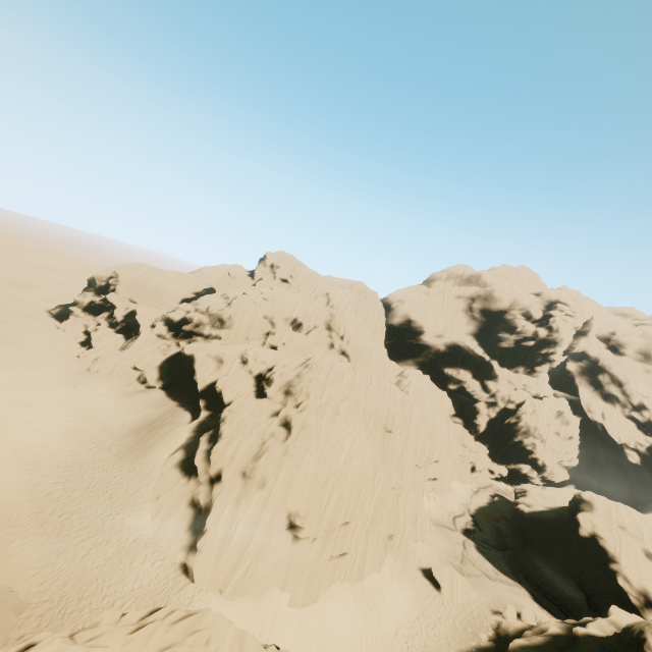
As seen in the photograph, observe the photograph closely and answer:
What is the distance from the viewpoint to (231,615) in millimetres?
19984

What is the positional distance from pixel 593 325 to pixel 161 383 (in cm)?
8043

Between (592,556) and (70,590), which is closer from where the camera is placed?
(70,590)

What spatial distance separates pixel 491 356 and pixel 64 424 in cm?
6826

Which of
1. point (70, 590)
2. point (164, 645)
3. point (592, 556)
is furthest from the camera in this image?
point (592, 556)

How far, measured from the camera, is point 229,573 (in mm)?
21359

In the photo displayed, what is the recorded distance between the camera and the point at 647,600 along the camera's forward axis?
98.4 feet

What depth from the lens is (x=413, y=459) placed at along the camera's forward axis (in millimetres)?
41312

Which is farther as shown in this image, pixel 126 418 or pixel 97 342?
pixel 97 342

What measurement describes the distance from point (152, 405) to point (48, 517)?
18254 millimetres

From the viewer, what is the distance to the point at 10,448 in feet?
83.7

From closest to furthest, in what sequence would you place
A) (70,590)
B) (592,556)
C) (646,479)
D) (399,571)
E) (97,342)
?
(70,590) → (399,571) → (592,556) → (97,342) → (646,479)

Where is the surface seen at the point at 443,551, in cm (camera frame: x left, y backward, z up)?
(-1323, -3666, -2537)

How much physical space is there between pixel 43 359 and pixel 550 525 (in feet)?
221

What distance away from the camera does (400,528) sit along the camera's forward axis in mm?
35062

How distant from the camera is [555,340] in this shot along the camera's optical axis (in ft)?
203

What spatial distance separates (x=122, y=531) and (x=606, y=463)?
8100 cm

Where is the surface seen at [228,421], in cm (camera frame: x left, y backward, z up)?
(939, -3145, -919)

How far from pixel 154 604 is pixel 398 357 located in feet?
200

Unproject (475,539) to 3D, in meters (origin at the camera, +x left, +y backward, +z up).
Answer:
(-18.74, -40.94, -26.80)

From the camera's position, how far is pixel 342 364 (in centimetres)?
4203

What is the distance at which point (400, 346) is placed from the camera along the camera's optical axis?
2886 inches

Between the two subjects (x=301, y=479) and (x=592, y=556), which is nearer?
(x=301, y=479)
